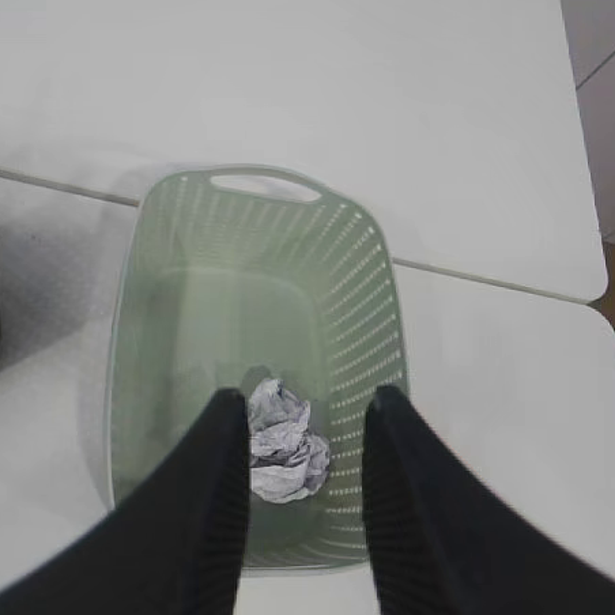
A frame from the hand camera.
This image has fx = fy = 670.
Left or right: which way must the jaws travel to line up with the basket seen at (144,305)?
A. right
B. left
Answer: B
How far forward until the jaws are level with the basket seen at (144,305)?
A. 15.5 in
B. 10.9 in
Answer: B
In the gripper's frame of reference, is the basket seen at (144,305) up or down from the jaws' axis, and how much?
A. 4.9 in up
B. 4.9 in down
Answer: B
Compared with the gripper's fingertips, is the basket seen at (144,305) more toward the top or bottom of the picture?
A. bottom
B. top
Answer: B
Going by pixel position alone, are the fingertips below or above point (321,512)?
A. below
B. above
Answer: B
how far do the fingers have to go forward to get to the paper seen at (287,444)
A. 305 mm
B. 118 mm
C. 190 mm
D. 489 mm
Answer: C
